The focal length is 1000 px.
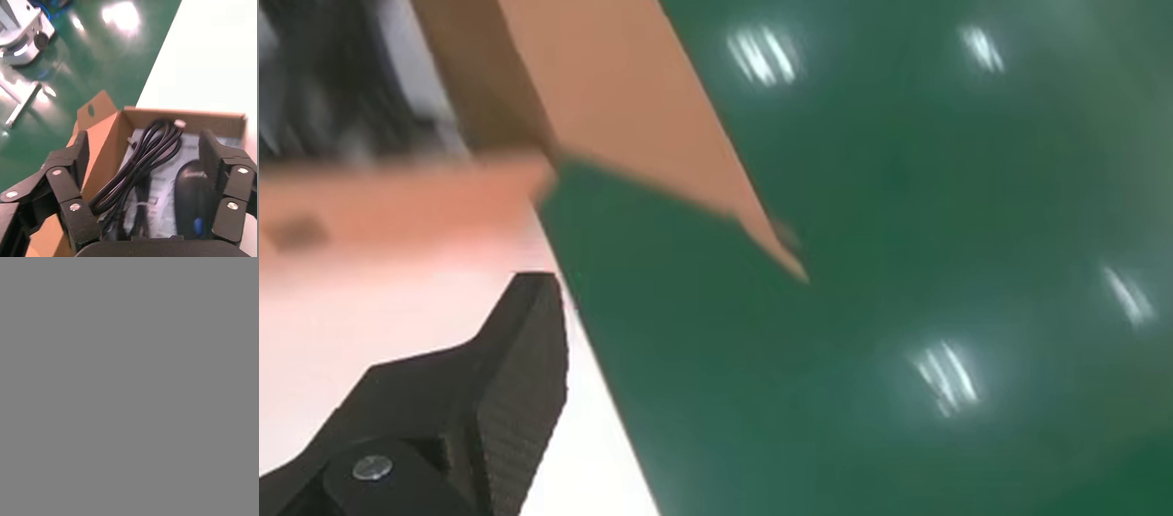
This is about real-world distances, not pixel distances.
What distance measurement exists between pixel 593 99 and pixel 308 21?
0.117m

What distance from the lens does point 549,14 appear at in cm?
44.1

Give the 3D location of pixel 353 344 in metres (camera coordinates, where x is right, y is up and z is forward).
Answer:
(-0.127, -0.031, 0.372)

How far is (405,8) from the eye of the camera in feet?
1.491

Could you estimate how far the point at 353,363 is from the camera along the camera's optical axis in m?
0.370

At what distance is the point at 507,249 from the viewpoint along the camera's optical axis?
417mm

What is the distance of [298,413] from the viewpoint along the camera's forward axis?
0.354m

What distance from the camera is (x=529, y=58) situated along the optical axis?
41.2 cm

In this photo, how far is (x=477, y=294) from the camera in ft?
1.316

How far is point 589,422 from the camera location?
1.291ft

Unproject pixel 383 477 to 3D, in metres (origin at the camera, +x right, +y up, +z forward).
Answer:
(-0.032, -0.021, 0.101)

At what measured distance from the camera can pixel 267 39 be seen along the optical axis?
415 mm

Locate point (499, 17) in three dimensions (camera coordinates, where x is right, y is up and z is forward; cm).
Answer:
(-8.6, 9.7, 41.4)
